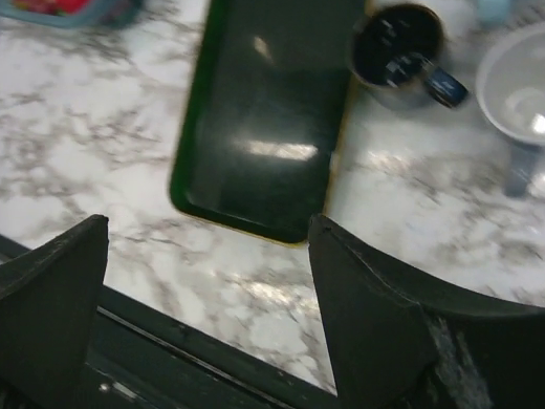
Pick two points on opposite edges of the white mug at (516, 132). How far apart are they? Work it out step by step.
Physical span ≈ 9.8 cm
Edges: (516, 31), (516, 196)
Span in pixels = 196 − 31 = 165 px
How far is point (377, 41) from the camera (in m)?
0.32
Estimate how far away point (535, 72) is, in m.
0.28
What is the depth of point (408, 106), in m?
0.32
